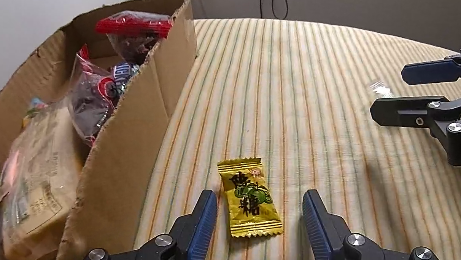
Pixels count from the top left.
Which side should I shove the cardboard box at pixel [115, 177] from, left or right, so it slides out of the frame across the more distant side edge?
left

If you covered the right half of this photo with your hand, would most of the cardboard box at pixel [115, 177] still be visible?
yes

